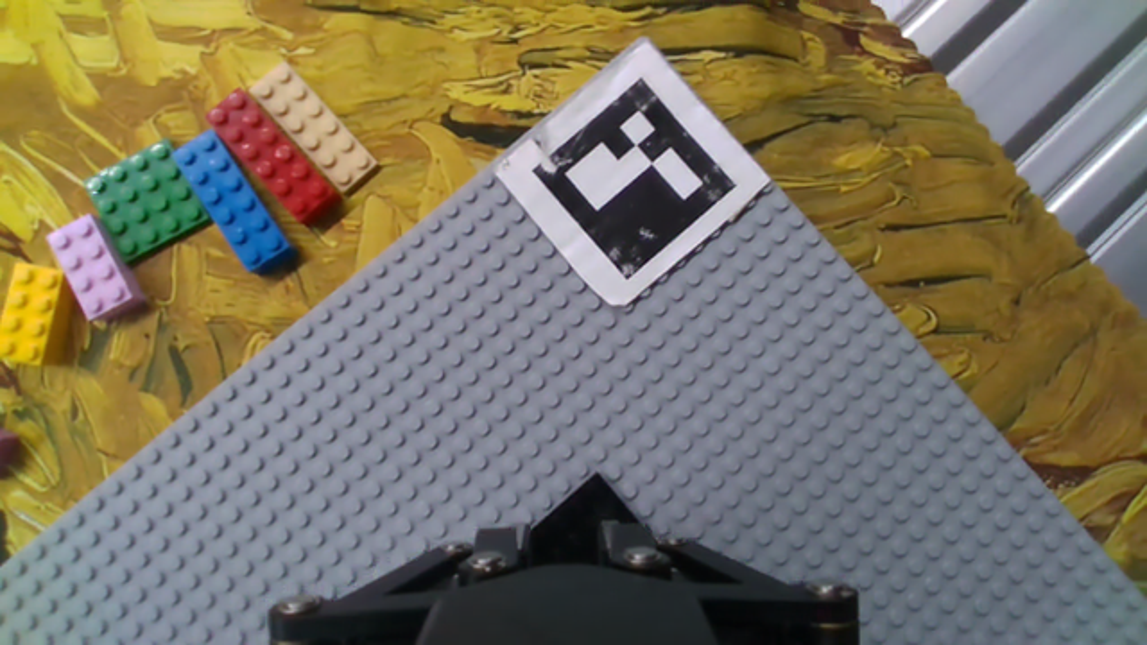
Q1. If this picture were rotated 90 degrees counterclockwise, which of the grey baseplate or the blue brick at (253, 233) would be further left?
A1. the blue brick

Q2. If the blue brick at (253, 233) were moved slightly rightward in the frame, would it get farther from the grey baseplate in the image?
A2. no

Q3. If someone behind the camera can't find the blue brick at (253, 233), should I say check to the right or left of the grey baseplate?
A3. left

